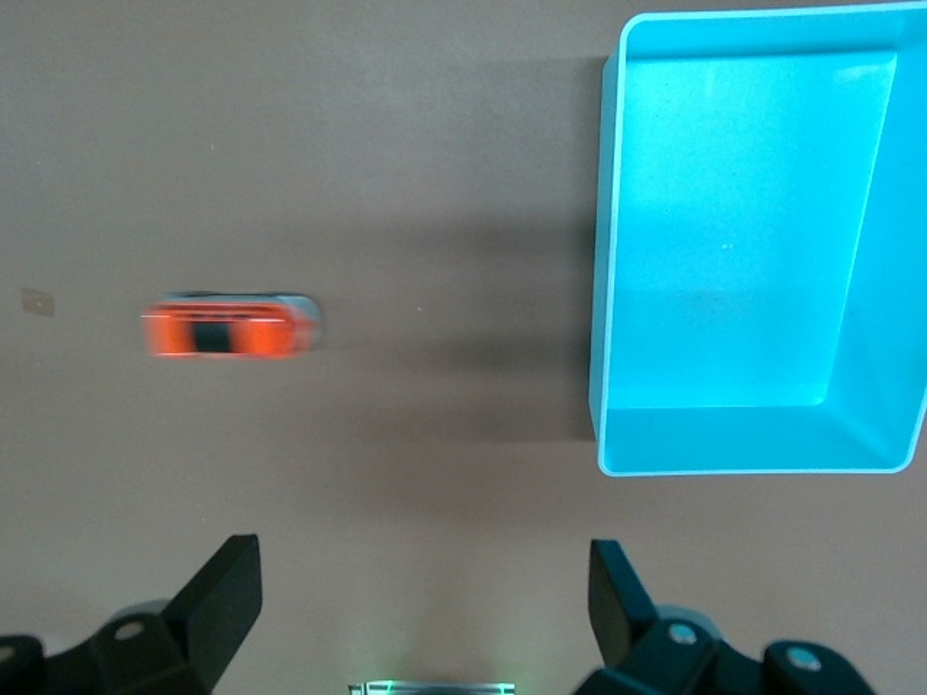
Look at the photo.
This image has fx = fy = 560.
Query: What lateral offset do the fingertips have to make up to be aligned with the blue box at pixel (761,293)? Roughly is fine.
Result: right 27 centimetres
Query: Compute the distance along the gripper's forward axis from the finger tips to the blue box. Roughly is fine.
Result: 33 centimetres
